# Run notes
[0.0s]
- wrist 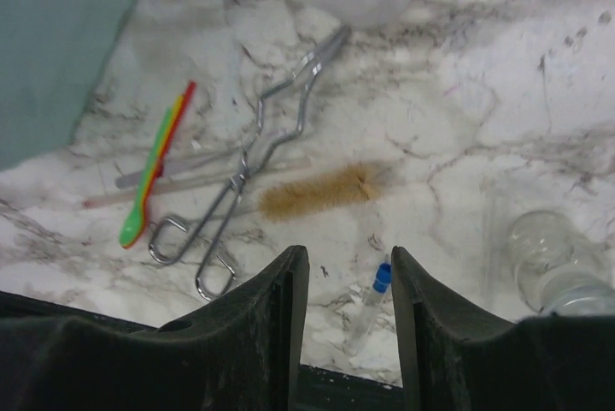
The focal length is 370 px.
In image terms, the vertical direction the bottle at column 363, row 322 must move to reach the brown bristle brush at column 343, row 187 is up.
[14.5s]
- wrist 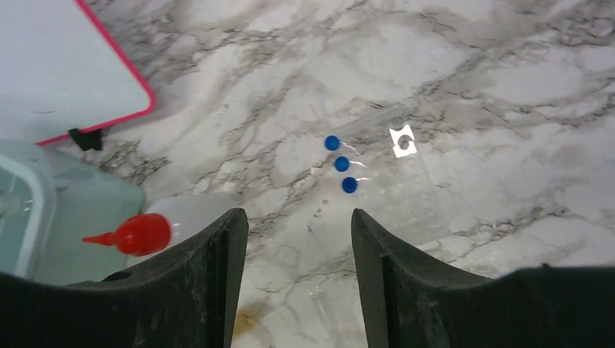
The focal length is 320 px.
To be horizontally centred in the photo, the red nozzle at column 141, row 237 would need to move right.
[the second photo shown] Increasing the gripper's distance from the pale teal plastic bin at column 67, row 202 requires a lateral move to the right.
